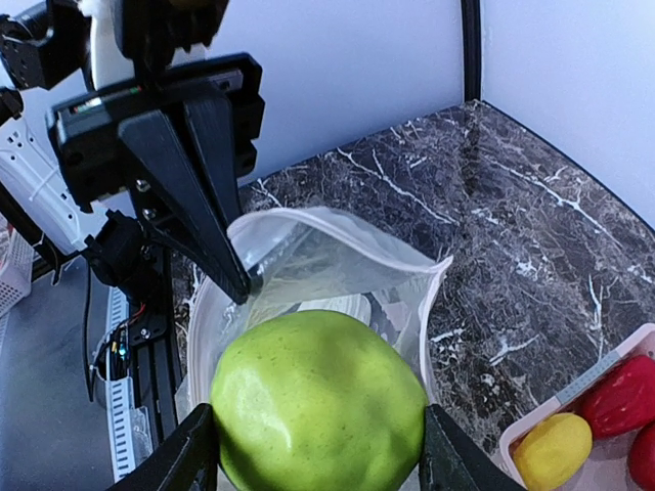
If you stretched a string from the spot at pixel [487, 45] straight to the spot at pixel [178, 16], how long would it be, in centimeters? About 74.2 centimeters, straight-line.
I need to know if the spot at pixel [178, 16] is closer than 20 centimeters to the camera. yes
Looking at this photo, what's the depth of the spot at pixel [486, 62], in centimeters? I'd say 62.9 centimeters.
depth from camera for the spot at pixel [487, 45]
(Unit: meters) Close to 0.599 meters.
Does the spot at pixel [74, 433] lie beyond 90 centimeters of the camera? no
